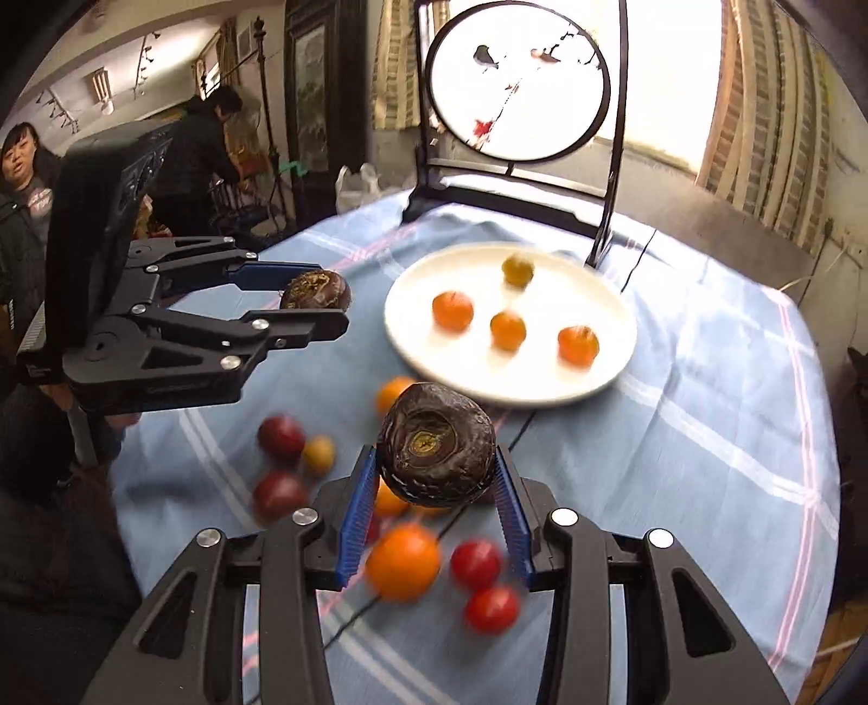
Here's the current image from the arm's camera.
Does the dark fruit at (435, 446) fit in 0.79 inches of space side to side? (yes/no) No.
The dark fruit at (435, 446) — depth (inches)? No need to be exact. 4
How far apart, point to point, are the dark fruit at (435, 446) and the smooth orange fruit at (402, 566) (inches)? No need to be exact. 3
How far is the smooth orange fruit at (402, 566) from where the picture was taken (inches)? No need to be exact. 6
